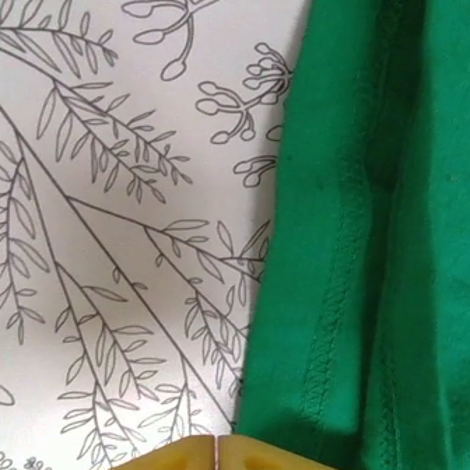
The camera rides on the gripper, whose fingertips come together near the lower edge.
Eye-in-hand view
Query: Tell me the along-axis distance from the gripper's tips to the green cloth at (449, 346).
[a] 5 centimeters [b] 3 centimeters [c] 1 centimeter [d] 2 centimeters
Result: [b]
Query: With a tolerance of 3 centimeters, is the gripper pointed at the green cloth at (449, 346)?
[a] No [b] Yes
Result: [a]
